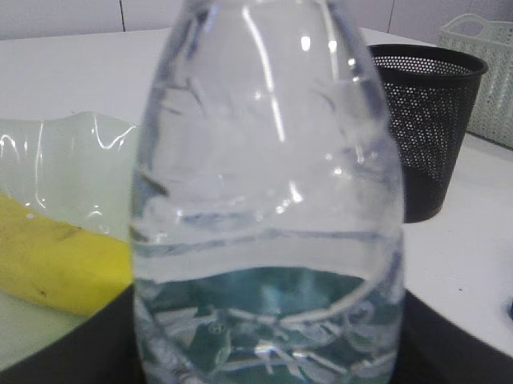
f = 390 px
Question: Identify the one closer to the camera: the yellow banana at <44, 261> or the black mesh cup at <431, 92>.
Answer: yellow banana

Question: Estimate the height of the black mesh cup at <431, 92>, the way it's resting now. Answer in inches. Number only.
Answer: 3.9

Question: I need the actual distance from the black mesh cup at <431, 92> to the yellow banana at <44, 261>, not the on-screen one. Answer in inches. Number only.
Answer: 8.4

